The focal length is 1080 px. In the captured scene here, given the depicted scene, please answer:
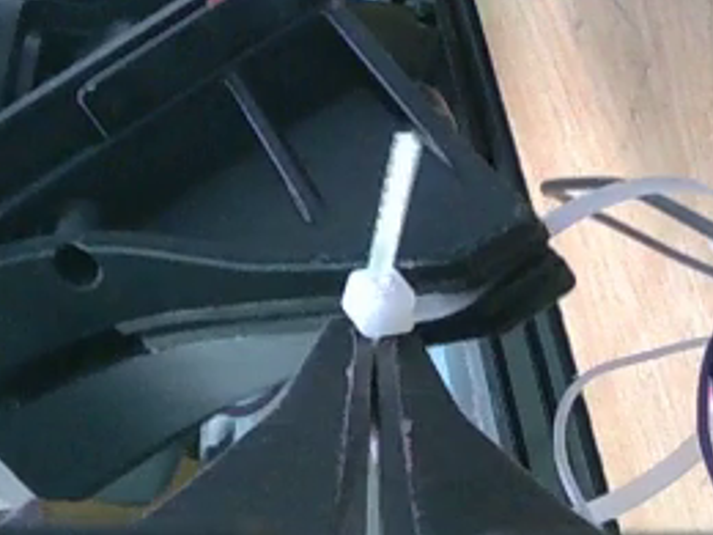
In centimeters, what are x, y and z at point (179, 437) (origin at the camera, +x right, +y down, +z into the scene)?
(-3.2, 3.0, 19.8)

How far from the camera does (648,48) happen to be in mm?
383

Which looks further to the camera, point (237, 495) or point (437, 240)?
point (437, 240)

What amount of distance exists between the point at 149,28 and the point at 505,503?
145 millimetres

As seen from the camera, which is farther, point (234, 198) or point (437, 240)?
point (234, 198)

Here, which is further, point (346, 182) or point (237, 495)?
point (346, 182)

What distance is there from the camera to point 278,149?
0.597 ft

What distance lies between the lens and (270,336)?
0.168m

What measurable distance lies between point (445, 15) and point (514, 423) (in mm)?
229

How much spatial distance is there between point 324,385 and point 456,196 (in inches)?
1.63

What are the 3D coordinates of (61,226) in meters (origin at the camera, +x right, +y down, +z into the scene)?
(-0.051, -0.007, 0.190)

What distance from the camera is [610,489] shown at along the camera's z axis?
375 millimetres

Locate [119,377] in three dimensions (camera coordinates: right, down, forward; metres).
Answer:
(-0.041, 0.019, 0.190)

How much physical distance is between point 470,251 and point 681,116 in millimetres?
247

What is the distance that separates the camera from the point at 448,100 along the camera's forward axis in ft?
1.736

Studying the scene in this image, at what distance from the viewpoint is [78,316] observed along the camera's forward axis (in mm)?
183

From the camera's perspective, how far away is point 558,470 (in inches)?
15.81

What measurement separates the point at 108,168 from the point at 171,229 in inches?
0.66

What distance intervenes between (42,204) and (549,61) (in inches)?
12.25

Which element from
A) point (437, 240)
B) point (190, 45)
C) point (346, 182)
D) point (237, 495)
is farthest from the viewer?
point (190, 45)

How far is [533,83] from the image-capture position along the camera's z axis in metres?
0.474

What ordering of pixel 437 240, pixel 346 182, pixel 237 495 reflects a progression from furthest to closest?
pixel 346 182
pixel 437 240
pixel 237 495

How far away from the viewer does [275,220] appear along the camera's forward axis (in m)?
0.170
